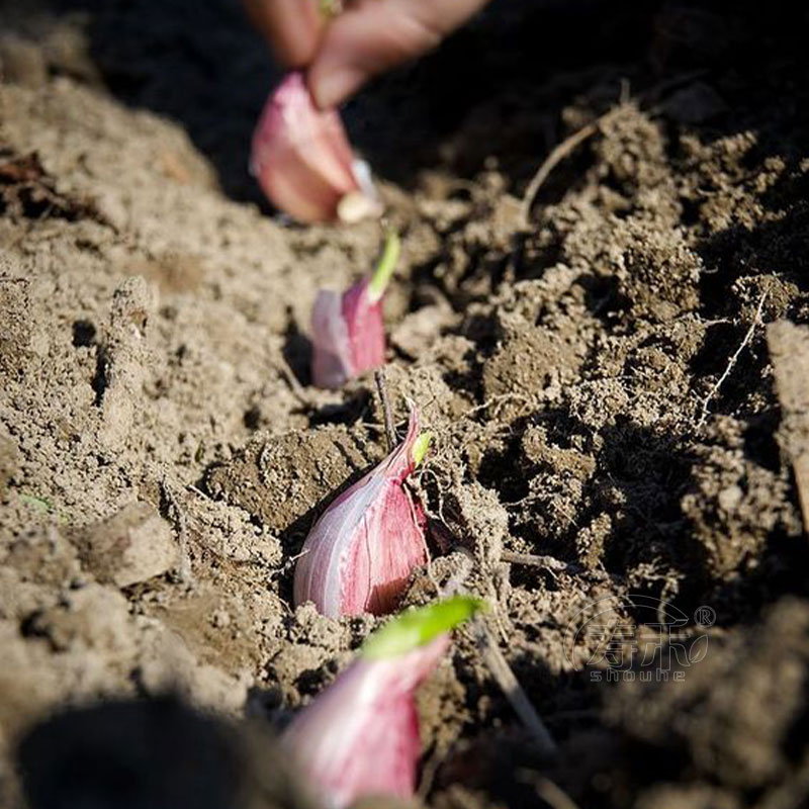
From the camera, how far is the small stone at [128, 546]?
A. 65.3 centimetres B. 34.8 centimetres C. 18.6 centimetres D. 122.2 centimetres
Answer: C.
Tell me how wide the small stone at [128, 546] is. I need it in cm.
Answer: 1.4 centimetres
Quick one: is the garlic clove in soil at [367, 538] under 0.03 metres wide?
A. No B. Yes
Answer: B.
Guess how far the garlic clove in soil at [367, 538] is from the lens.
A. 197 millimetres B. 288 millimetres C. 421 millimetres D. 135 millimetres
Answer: A.
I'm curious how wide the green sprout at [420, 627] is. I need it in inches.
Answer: 0.2 inches
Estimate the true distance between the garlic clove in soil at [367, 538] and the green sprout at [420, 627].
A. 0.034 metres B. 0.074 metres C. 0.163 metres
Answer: A.
